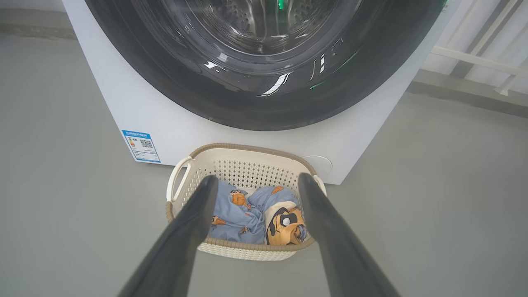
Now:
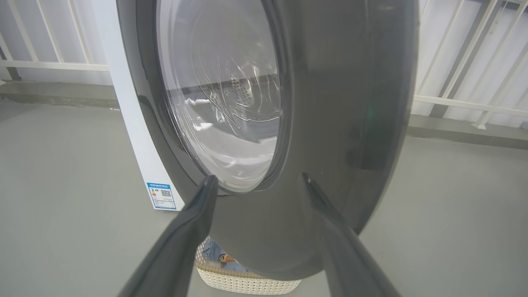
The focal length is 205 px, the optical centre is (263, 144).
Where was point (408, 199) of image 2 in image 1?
[419, 165]
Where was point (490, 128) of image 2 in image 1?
[512, 95]
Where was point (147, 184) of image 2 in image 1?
[123, 131]
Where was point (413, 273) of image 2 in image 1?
[418, 243]
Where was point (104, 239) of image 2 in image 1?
[78, 192]
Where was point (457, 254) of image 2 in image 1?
[465, 226]
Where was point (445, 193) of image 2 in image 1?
[458, 160]
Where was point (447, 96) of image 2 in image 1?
[476, 53]
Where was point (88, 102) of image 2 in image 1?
[60, 33]
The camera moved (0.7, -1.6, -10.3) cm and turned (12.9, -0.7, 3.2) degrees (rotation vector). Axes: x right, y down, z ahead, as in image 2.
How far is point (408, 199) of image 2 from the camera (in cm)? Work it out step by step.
Same point in image 1: (419, 165)
Lens distortion: small
Corrected for the turn = (419, 165) rotated by (-12.9, 0.7, -3.2) degrees = (433, 204)
Parallax in x = 433 - 408 = 25 px
Pixels from centre = 433 - 263 = 170 px
Depth = (focal length * move right - pixels from centre * move ahead) / parallax = (205 * 0.7 - 170 * (-10.3)) / 25 = (143.5 - (-1751)) / 25 = 1894.5 / 25 = 75.8 cm
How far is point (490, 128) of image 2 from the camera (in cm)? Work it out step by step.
Same point in image 1: (512, 95)
Lens distortion: too large to triangulate
Depth by eye ~ 122.9 cm
